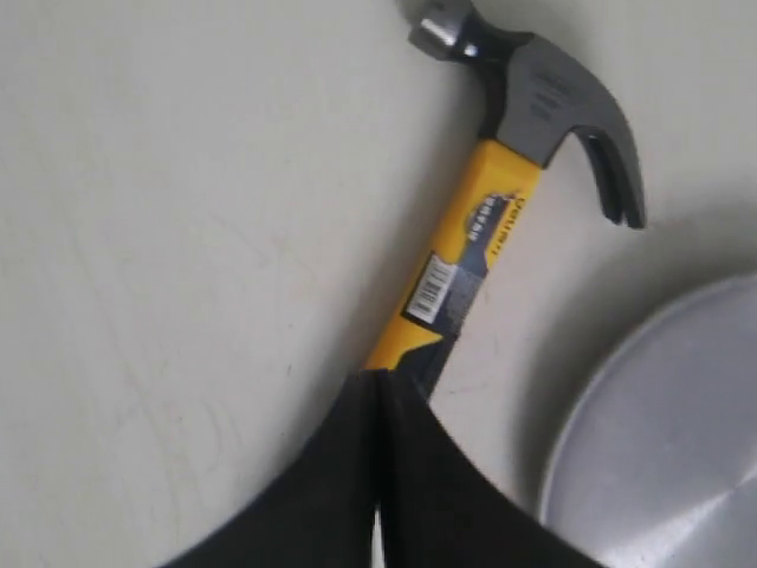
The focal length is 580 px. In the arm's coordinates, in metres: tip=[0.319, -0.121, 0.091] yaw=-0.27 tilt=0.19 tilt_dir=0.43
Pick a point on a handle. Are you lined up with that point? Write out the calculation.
Handle: pixel (419, 337)
Going straight down, the gripper lands at: (340, 279)
Error right in the picture ≈ 0.027 m
Error up in the picture ≈ -0.018 m
Picture right, in the arm's axes = (cos(yaw), sin(yaw)) = (cos(-0.27), sin(-0.27)) = (0.964, -0.267)
Picture up, in the arm's axes = (-sin(yaw), cos(yaw)) = (0.267, 0.964)
Move = error right × picture right + error up × picture up = 0.027 × (0.964, -0.267) + (-0.018) × (0.267, 0.964) = (0.021, -0.025) m
Target = tip + move = (0.319, -0.121) + (0.021, -0.025) = (0.340, -0.146) m
Length of the move = √(0.021² + (-0.025)²) = 0.033 m
Lined up (within 0.02 m)? 0.033 ≥ 0.02, so no
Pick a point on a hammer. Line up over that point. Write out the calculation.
Hammer: pixel (545, 97)
Going straight down, the gripper lands at: (340, 279)
Error right in the picture ≈ 0.070 m
Error up in the picture ≈ 0.065 m
Picture right, in the arm's axes = (cos(yaw), sin(yaw)) = (cos(-0.27), sin(-0.27)) = (0.964, -0.267)
Picture up, in the arm's axes = (-sin(yaw), cos(yaw)) = (0.267, 0.964)
Move = error right × picture right + error up × picture up = 0.070 × (0.964, -0.267) + 0.065 × (0.267, 0.964) = (0.085, 0.044) m
Target = tip + move = (0.319, -0.121) + (0.085, 0.044) = (0.404, -0.077) m
Length of the move = √(0.085² + 0.044²) = 0.096 m
Already lined up (within 0.02 m)? 0.096 ≥ 0.02, so no
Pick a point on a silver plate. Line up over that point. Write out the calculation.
Silver plate: pixel (651, 485)
Going straight down, the gripper lands at: (340, 279)
Error right in the picture ≈ 0.133 m
Error up in the picture ≈ -0.096 m
Picture right, in the arm's axes = (cos(yaw), sin(yaw)) = (cos(-0.27), sin(-0.27)) = (0.964, -0.267)
Picture up, in the arm's axes = (-sin(yaw), cos(yaw)) = (0.267, 0.964)
Move = error right × picture right + error up × picture up = 0.133 × (0.964, -0.267) + (-0.096) × (0.267, 0.964) = (0.103, -0.128) m
Target = tip + move = (0.319, -0.121) + (0.103, -0.128) = (0.422, -0.249) m
Length of the move = √(0.103² + (-0.128)²) = 0.164 m
Already lined up (within 0.02 m)? 0.164 ≥ 0.02, so no
